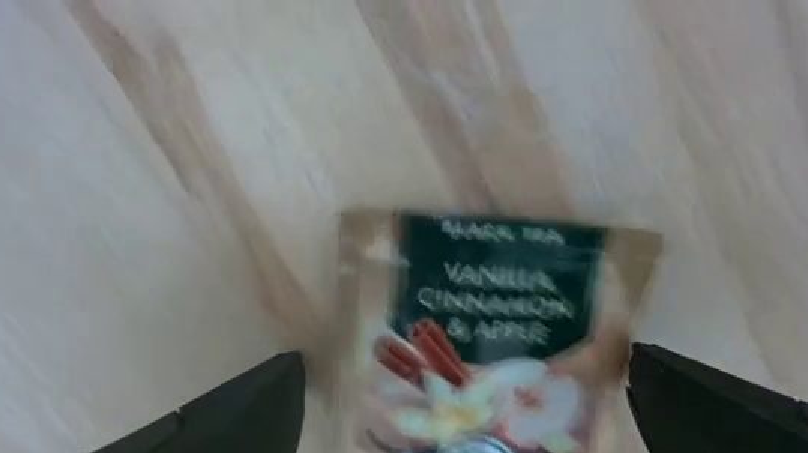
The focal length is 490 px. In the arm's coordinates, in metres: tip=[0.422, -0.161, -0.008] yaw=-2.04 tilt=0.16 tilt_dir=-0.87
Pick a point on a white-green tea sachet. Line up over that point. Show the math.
White-green tea sachet: pixel (488, 360)
Where the gripper would land: (461, 359)
Error right in the image: about 0.004 m
Error up in the image: about 0.003 m
Image right, in the arm's axes = (cos(yaw), sin(yaw)) = (cos(-2.04), sin(-2.04)) = (-0.452, -0.892)
Image up, in the arm's axes = (-sin(yaw), cos(yaw)) = (0.892, -0.452)
Move = error right * image right + error up * image up = 0.004 * (-0.452, -0.892) + 0.003 * (0.892, -0.452) = (0.001, -0.005) m
Goal = tip + move = (0.422, -0.161) + (0.001, -0.005) = (0.423, -0.166) m
Distance to move = sqrt(0.001^2 + (-0.005)^2) = 0.005 m
Already lined up (within 0.02 m)? 0.005 < 0.02, so yes
